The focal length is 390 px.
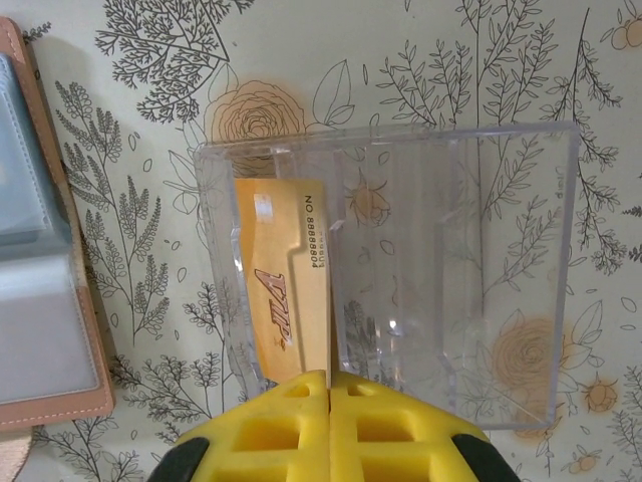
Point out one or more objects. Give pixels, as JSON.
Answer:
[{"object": "clear box", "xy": [451, 251]}]

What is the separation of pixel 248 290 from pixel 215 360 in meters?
0.051

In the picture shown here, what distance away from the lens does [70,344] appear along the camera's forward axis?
0.161 meters

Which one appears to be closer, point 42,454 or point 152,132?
point 152,132

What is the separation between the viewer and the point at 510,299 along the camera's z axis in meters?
0.192

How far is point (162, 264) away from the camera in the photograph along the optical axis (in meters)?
0.168

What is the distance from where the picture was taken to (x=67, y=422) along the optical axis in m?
0.183

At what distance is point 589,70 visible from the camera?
0.167m

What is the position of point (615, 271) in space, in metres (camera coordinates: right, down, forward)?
(0.147, 0.016, 0.195)

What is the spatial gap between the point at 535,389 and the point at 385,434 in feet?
0.578

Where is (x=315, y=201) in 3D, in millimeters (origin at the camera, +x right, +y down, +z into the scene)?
(-3, -12, 123)

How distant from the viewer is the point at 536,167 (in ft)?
0.576

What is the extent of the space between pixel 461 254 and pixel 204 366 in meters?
0.132

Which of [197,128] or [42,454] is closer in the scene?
[197,128]

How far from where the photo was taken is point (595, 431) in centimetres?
22.1

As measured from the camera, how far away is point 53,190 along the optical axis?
0.492 feet

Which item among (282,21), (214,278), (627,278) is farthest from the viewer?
(627,278)

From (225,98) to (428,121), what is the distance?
84 mm
